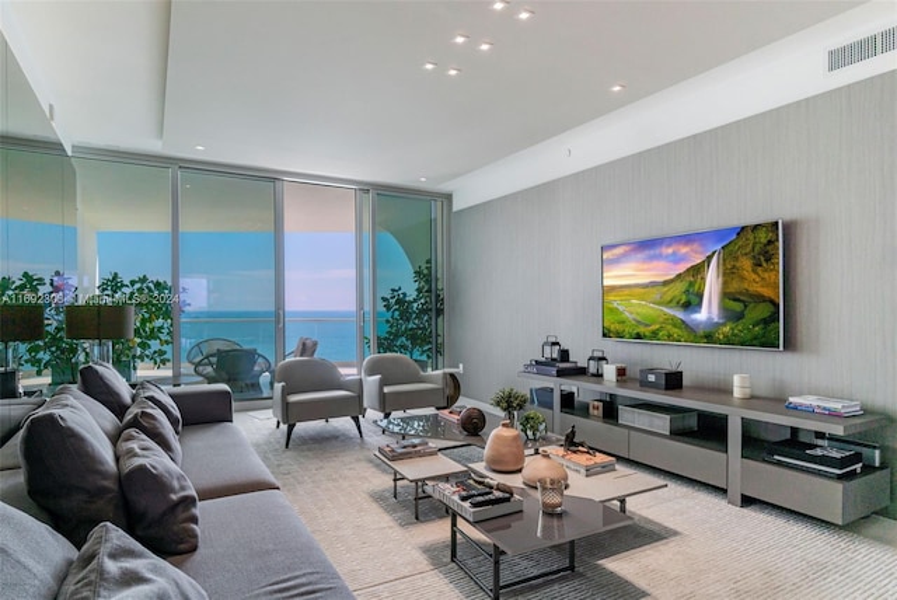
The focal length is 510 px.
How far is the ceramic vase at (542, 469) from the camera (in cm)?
254.1
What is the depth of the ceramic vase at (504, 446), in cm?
281.7
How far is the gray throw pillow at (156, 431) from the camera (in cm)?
235.4
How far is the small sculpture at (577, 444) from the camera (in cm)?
307.4
